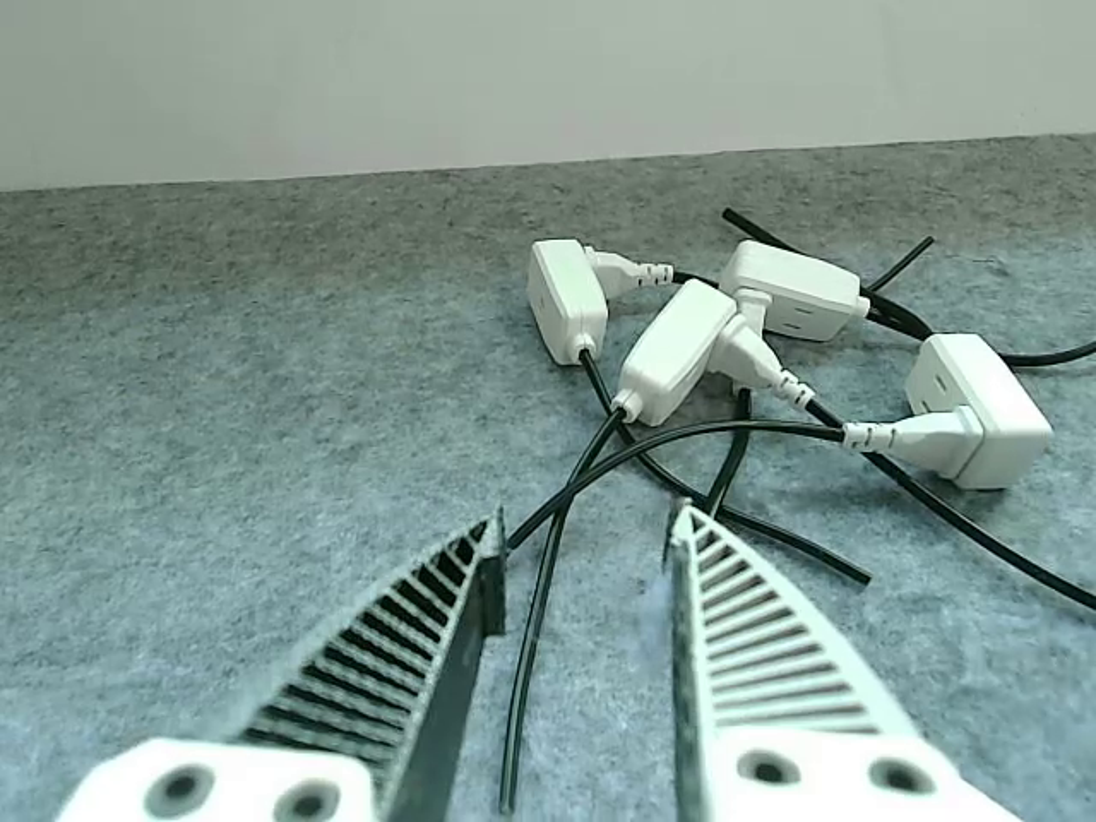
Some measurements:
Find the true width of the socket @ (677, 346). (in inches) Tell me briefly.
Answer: Just about 1.0 inches.
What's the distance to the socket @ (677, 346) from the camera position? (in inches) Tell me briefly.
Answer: I'd say 11.1 inches.
